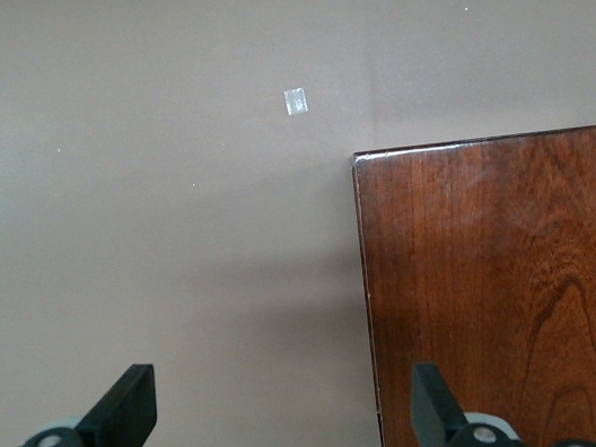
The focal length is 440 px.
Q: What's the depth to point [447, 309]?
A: That's 33.9 cm.
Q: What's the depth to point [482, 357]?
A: That's 34.2 cm.
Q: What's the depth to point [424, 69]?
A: That's 51.3 cm.
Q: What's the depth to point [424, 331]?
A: That's 34.3 cm.
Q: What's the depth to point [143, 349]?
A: That's 58.7 cm.
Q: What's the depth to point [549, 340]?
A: That's 33.6 cm.
